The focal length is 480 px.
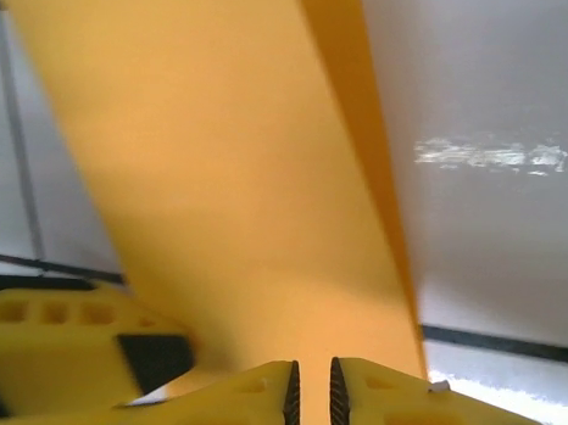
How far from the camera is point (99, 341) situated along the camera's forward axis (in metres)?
0.141

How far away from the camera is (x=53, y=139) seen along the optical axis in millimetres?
177

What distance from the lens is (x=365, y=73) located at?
0.347 ft

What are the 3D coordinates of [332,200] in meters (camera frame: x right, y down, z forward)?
(0.011, -0.003, 0.114)

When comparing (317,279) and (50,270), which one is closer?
(317,279)

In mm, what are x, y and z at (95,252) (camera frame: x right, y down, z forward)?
(-68, 14, 177)

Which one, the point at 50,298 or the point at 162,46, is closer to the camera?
the point at 162,46

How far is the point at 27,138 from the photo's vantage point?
18.6cm

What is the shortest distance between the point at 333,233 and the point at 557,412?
0.061m

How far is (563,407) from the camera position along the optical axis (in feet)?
0.319

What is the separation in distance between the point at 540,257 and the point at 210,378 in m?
0.107

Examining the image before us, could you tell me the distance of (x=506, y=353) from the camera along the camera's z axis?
0.102 metres

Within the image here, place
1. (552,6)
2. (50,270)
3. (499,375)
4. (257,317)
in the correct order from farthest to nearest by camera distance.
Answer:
(50,270)
(257,317)
(499,375)
(552,6)

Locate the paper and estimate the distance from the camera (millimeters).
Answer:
[209, 128], 118 millimeters

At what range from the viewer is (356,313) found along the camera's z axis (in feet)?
0.391

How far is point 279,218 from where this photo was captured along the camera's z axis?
12.1 cm

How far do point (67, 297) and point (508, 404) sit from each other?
127mm

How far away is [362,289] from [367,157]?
32mm
